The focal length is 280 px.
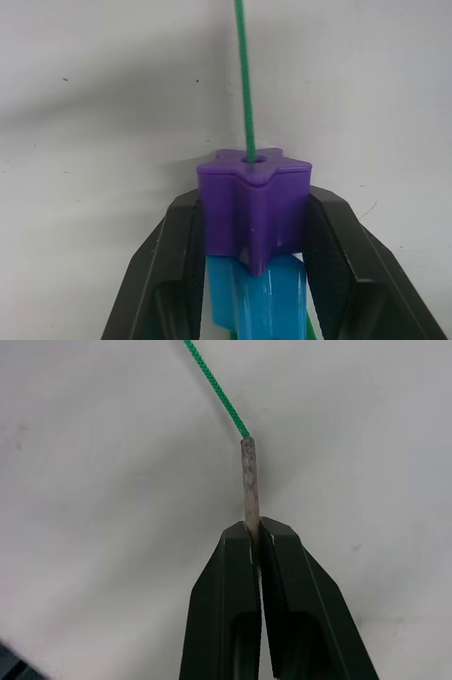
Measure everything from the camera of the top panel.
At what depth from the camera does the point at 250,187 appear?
7.3 centimetres

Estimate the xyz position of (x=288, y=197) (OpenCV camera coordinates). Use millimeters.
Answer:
(18, 8, 79)

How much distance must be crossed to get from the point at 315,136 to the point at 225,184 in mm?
44

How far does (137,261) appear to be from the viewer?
6.5 centimetres

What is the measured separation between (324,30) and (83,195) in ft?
0.37

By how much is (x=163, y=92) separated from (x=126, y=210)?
5.3cm

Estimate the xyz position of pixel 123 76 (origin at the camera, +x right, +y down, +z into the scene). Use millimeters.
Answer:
(-38, -34, 101)

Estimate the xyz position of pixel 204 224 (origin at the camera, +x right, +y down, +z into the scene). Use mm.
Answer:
(-7, 17, 85)

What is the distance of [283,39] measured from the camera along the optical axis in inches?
3.66

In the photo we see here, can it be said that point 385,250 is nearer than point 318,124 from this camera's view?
Yes

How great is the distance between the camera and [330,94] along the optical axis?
0.10 meters

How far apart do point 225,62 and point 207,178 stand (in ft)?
0.14

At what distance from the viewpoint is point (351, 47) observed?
94mm

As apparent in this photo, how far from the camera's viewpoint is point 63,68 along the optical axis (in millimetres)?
103

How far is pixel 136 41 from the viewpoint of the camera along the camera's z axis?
97 mm

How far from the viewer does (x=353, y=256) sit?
6.0cm

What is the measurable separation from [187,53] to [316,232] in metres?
0.07

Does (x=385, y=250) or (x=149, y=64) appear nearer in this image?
(x=385, y=250)

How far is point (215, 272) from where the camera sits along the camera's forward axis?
9.3 cm

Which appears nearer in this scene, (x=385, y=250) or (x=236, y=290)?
(x=385, y=250)
